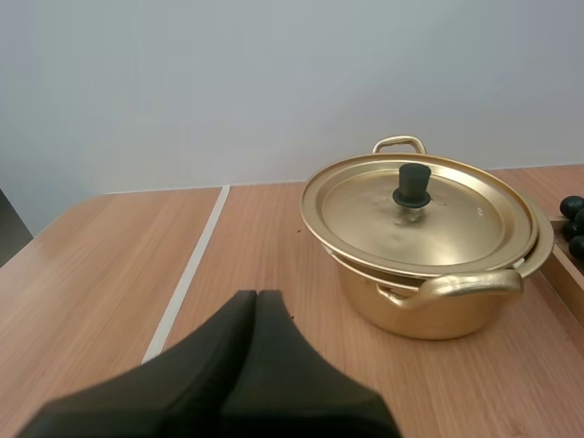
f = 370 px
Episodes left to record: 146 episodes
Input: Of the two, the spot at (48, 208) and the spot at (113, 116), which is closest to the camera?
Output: the spot at (113, 116)
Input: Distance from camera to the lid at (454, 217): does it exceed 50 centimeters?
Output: nope
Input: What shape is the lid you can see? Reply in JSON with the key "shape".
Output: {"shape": "round"}
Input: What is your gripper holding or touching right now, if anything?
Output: My gripper doesn't appear to be holding or touching anything.
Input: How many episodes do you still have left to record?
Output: I have 146 episodes left to record.
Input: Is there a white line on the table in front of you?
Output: Yes, a white line runs along the wooden table.
